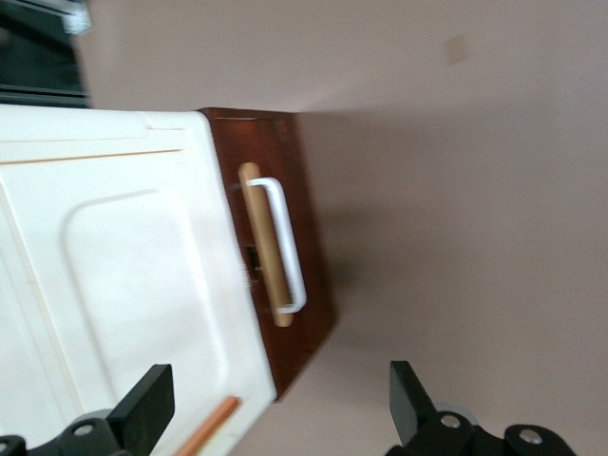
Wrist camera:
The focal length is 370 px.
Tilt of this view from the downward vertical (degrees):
31
